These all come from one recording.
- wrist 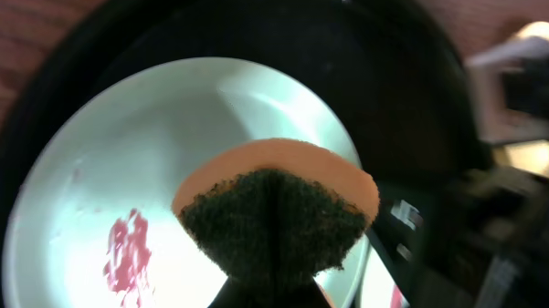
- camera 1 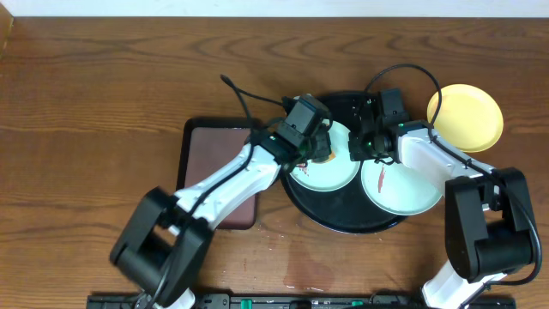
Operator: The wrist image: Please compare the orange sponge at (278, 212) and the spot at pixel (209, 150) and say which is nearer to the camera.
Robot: orange sponge at (278, 212)
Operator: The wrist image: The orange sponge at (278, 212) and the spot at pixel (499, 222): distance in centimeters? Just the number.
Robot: 10.6
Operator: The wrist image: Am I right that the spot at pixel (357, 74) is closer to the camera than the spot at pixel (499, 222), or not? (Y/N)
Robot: N.
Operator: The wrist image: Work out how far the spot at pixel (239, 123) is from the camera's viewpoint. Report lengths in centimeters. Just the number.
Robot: 16.8
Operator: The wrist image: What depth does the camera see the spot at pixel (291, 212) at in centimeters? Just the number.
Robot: 6.8
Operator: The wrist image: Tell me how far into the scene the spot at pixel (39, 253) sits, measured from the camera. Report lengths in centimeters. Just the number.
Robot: 12.9
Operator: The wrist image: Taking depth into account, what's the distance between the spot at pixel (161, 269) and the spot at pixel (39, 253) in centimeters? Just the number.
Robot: 5.3
